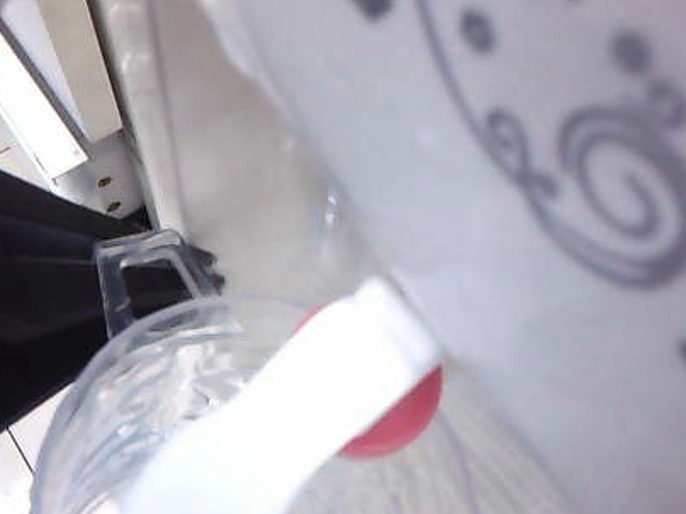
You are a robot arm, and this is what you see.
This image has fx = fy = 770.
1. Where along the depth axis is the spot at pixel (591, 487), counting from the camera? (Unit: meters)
0.076 m
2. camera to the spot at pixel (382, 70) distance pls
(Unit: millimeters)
69 mm
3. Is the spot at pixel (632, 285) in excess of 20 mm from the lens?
Yes
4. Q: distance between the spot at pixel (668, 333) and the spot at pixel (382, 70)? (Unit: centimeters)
3.2 cm
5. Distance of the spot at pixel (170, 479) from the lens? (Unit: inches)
3.7 in
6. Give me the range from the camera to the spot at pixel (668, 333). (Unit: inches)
2.2 in
